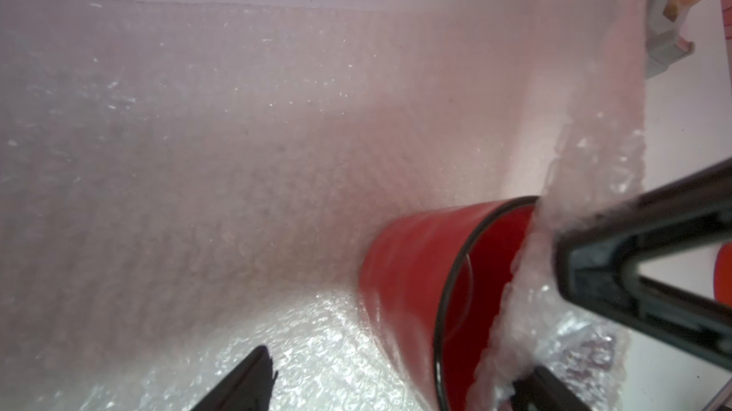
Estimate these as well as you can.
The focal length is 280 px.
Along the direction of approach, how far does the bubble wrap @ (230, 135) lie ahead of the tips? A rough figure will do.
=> Around 0.07 m forward.
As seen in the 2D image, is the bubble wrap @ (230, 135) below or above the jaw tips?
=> The bubble wrap @ (230, 135) appears above the jaw tips in the 2D image.
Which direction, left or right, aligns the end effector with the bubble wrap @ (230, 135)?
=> For the bubble wrap @ (230, 135), it's left.
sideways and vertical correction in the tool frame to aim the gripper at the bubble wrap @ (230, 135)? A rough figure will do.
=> You'd move 0.07 m left and 0.06 m up.
